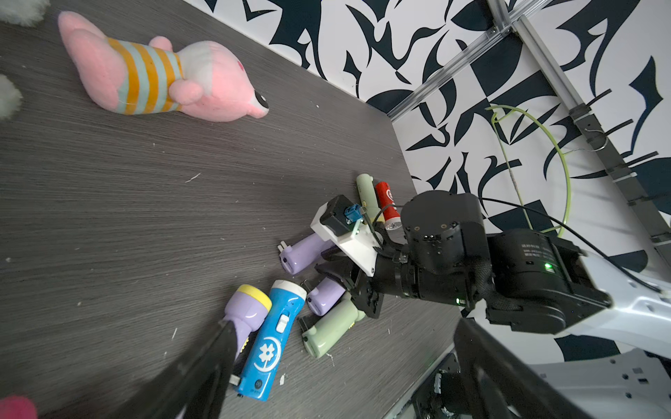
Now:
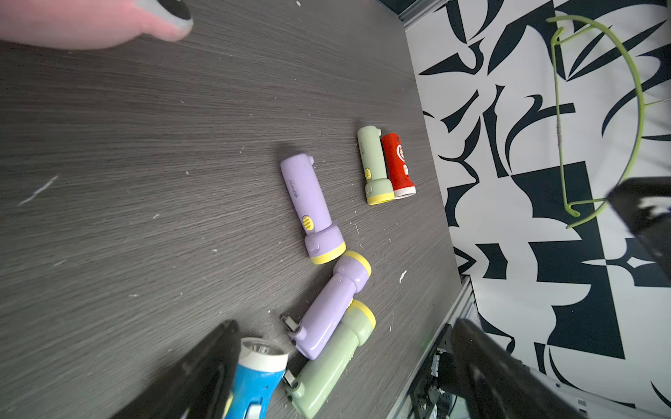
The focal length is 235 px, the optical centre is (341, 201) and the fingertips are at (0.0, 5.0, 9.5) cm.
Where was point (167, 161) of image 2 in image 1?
[244, 175]
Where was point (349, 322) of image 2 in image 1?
[349, 298]
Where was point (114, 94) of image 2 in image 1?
[226, 142]
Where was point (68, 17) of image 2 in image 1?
[226, 106]
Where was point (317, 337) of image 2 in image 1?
[326, 298]
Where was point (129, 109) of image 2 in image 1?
[231, 149]
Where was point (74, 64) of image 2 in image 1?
[212, 128]
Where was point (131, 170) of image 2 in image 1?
[228, 176]
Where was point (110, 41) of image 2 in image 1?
[233, 117]
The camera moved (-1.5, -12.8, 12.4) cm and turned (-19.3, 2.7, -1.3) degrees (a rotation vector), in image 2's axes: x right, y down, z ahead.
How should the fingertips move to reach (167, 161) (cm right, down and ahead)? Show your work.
Match in image 1: (244, 175)
Lens distortion: small
Without the rotation = (244, 175) rotated by (19.3, -2.7, 1.3) degrees = (221, 84)
Disparity in y = 84 - 161 = -77 px
Pixels from centre = 84 - 201 = -117 px
Depth = (focal length × move down - pixels from centre × move ahead) / disparity = (235 × (-12.8) - (-117) × 12.4) / (-77) = (-3008 - (-1450.8)) / (-77) = -1557.2 / (-77) = 20.2 cm
Right of the camera ≈ -15.0 cm
Down from the camera ≈ -3.2 cm
Offset = (right, down, depth) - fingertips = (-15.0, -3.2, 20.2) - (0.0, 5.0, 9.5) = (-15.0, -8.2, 10.7) cm
Would the fingertips close on that exact spot? no
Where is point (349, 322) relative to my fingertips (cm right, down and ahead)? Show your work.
Match in image 1: (349, 298)
Lens distortion: small
Without the rotation = (349, 298) rotated by (19.3, -2.7, 1.3) degrees = (336, 214)
Disparity in y = 214 - 322 = -108 px
Pixels from centre = 214 - 201 = 13 px
Depth = (focal length × move down - pixels from centre × move ahead) / disparity = (235 × (-12.8) - 13 × 12.4) / (-108) = (-3008 - 161.2) / (-108) = -3169.2 / (-108) = 29.3 cm
Right of the camera ≈ 0.9 cm
Down from the camera ≈ 14.3 cm
Offset = (right, down, depth) - fingertips = (0.9, 14.3, 29.3) - (0.0, 5.0, 9.5) = (0.9, 9.3, 19.8) cm
Would the fingertips close on that exact spot? no
